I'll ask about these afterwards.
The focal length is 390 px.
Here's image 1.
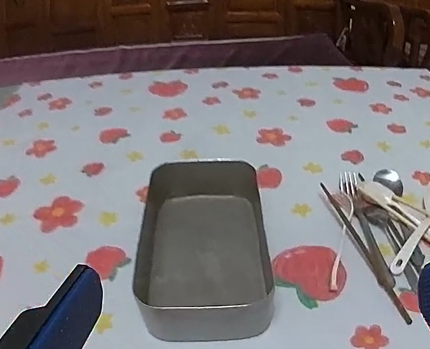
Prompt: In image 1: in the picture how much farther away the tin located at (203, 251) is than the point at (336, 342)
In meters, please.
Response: around 0.101 m

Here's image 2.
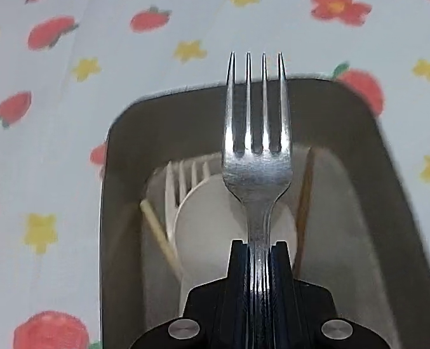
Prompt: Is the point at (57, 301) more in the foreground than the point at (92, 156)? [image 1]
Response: yes

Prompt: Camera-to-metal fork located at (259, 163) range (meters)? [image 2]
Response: around 0.147 m

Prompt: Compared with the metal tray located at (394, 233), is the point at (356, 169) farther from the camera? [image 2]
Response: yes

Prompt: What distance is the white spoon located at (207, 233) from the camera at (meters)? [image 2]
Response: around 0.173 m

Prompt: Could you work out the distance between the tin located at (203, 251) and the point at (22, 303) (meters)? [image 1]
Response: around 0.210 m

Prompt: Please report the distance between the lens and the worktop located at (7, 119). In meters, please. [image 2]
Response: around 0.267 m

